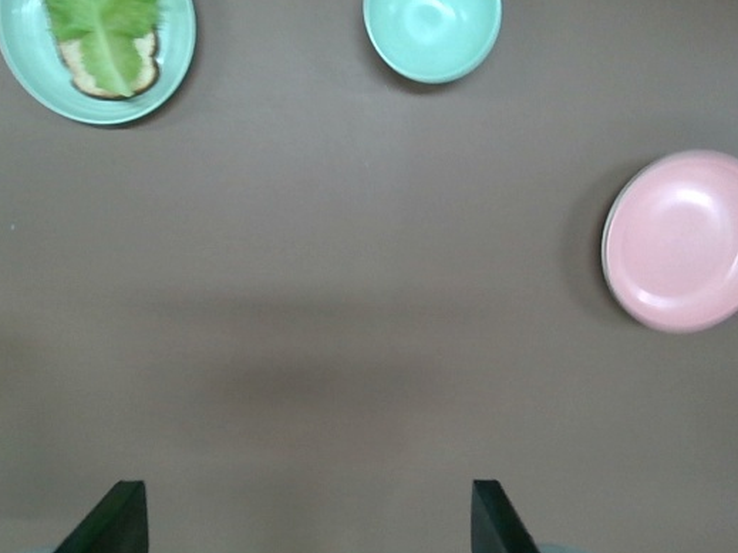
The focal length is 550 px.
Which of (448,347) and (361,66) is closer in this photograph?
(361,66)

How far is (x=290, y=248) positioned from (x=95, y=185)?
228 millimetres

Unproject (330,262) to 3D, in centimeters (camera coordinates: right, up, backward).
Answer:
(-4.5, 1.6, -63.5)

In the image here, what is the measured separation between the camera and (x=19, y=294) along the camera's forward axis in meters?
0.618

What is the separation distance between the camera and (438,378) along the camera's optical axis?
669 mm

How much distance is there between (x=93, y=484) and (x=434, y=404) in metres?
0.436

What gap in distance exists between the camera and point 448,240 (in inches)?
25.20

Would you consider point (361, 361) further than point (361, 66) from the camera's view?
Yes

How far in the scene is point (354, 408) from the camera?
2.195 ft

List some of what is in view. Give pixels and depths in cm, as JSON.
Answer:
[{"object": "pink plate", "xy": [690, 239], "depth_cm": 65.1}, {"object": "green bowl", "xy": [430, 7], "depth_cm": 58.0}]

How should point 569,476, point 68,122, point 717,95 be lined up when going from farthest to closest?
point 569,476, point 717,95, point 68,122

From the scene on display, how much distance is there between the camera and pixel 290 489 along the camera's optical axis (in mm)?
683

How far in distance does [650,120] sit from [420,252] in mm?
297

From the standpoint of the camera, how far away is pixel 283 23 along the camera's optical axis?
58.6 centimetres

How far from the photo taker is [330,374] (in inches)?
25.95

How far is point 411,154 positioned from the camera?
0.620 metres

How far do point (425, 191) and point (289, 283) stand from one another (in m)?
0.188

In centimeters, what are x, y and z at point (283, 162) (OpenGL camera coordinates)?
(-9.5, 12.6, -61.2)
